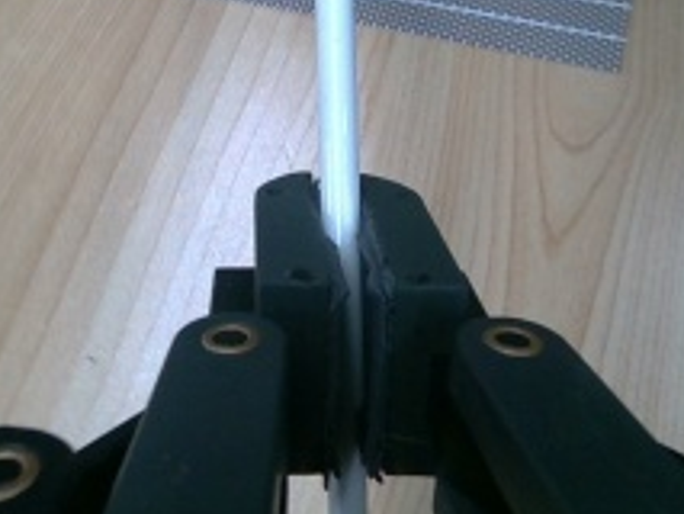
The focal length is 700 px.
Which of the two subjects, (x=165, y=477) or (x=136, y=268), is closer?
(x=165, y=477)

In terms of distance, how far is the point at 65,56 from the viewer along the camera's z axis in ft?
0.694

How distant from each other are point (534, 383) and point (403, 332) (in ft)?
0.056

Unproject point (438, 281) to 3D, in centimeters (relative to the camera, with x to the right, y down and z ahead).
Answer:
(1.1, 0.3, 8.3)

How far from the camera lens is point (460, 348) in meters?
0.077

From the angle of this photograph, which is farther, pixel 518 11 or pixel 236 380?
pixel 518 11

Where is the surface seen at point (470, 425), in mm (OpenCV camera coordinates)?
(13, 17, 73)

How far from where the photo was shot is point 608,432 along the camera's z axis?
0.213 ft

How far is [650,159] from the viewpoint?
7.62 inches

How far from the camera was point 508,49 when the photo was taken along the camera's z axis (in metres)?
0.208

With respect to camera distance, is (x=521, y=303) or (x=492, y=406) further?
(x=521, y=303)

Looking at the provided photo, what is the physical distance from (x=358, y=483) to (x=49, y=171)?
14.2 centimetres

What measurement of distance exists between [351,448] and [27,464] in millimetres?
47

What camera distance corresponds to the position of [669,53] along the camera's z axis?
20.6 cm

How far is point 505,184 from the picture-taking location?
191 mm

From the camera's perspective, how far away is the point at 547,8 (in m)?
0.214

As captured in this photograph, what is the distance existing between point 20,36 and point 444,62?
0.134 metres

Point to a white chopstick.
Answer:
[335,53]
